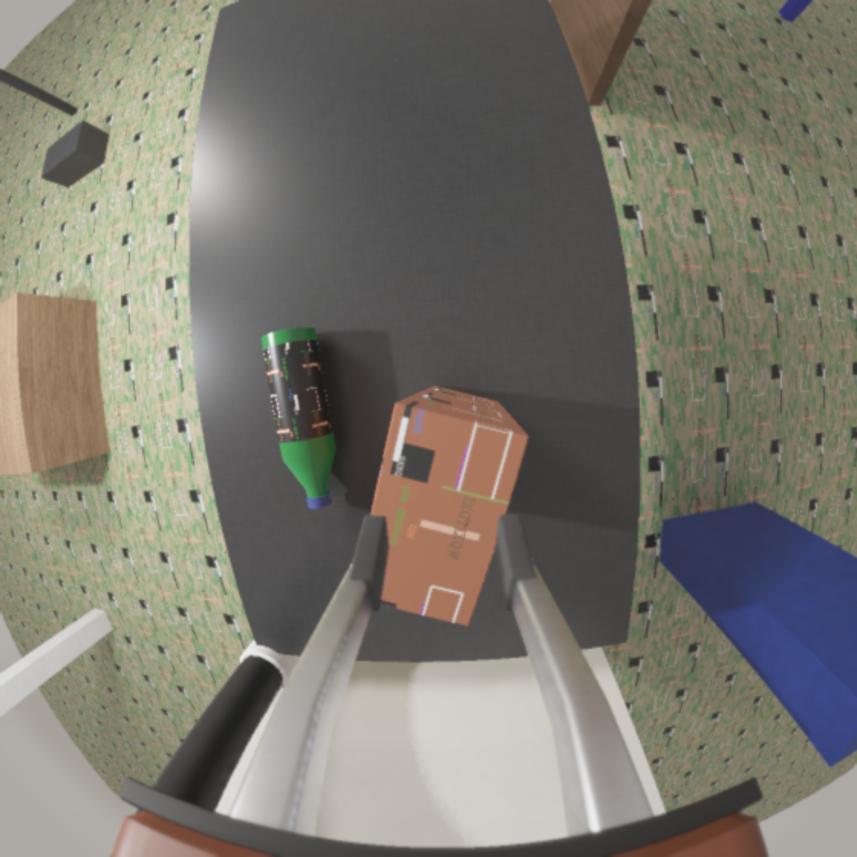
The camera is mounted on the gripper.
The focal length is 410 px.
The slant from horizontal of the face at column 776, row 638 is 90 deg.
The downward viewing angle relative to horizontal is 80 deg.
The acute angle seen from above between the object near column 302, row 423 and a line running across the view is 81 deg.
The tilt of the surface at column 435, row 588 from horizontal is 0 deg.
